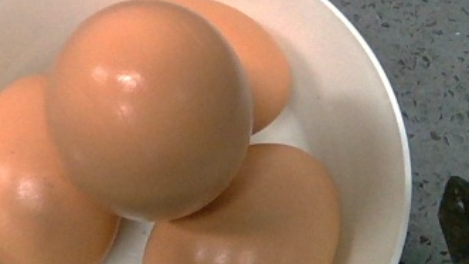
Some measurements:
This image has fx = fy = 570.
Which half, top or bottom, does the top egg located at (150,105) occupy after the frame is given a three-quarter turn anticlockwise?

top

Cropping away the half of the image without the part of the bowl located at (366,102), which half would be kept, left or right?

right

